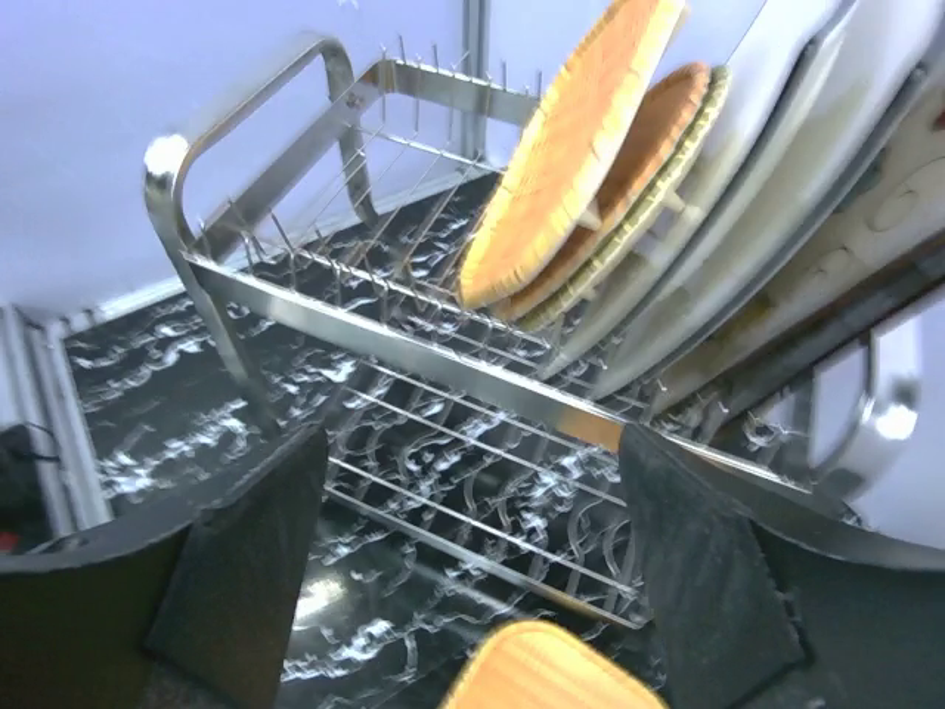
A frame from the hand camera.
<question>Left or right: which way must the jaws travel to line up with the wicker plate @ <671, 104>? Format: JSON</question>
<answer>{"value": "right"}</answer>
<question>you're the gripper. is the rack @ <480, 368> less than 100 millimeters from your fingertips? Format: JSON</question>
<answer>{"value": false}</answer>
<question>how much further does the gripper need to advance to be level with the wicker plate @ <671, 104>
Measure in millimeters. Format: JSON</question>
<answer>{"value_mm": 195}</answer>
